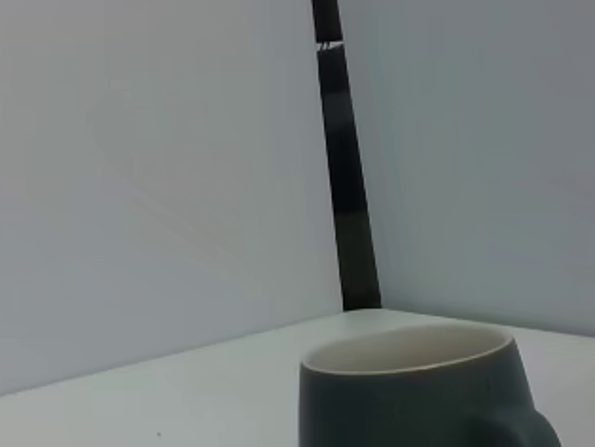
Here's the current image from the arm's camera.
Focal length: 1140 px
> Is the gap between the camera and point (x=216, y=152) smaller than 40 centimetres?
nope
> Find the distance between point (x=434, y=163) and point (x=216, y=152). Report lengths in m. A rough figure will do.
Around 0.18 metres, point to point.
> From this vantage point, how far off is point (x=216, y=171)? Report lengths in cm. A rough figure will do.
Roughly 94 centimetres.
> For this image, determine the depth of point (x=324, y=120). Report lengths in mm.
Maybe 996 millimetres.
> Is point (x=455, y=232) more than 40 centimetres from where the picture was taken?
yep
